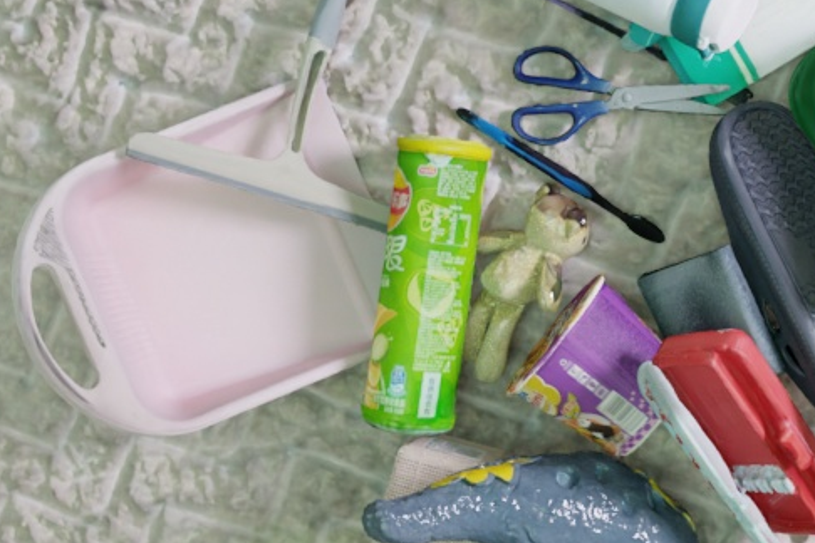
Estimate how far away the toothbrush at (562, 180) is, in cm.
116.8
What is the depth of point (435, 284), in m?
1.103
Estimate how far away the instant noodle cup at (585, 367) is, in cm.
112.6
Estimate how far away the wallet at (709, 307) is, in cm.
111.2
